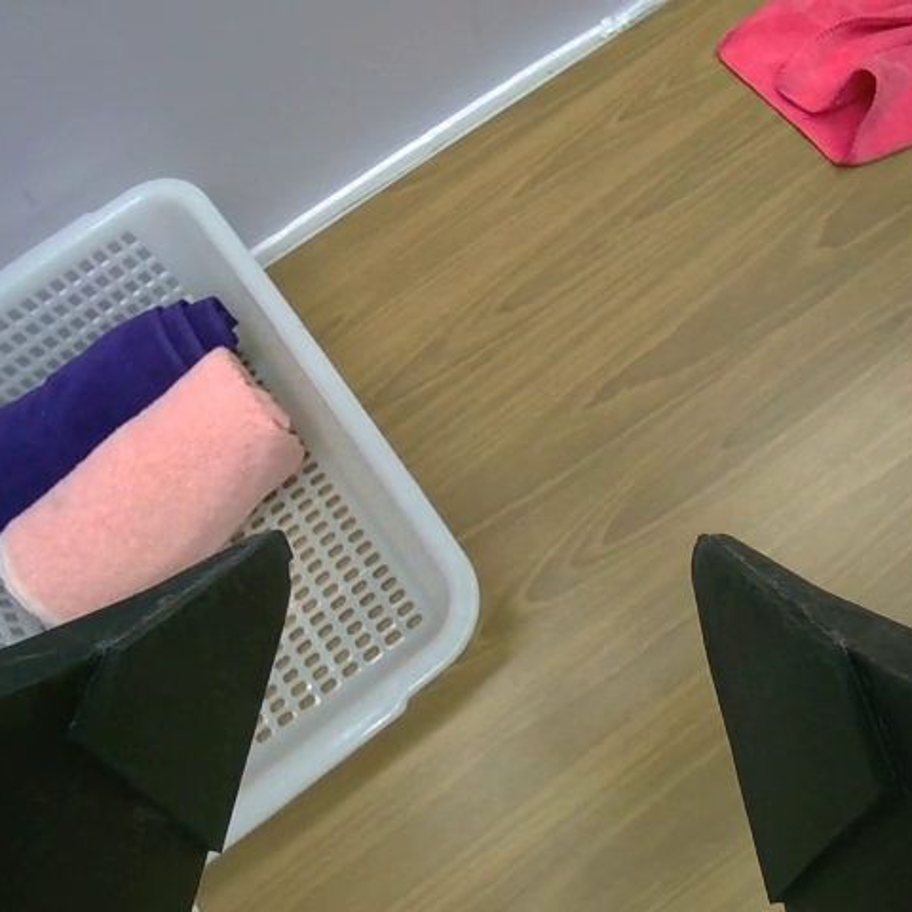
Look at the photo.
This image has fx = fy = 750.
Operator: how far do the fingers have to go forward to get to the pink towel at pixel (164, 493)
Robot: approx. 0.167 metres
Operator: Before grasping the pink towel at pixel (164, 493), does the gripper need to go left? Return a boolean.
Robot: true
